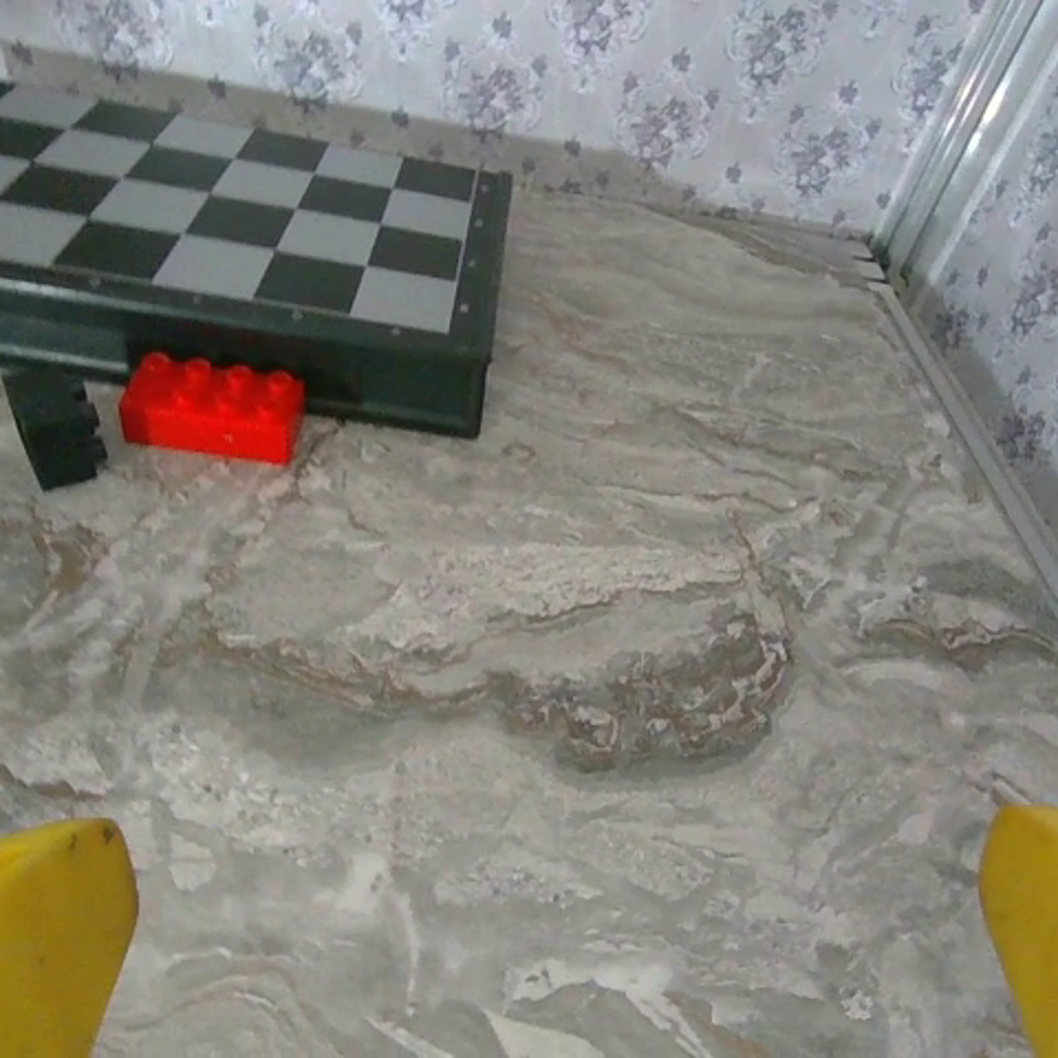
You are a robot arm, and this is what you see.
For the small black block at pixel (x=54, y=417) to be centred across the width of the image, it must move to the right.
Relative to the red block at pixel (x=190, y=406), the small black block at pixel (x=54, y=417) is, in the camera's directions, 3.4 centimetres left, 0.8 centimetres down and 3.3 centimetres back.
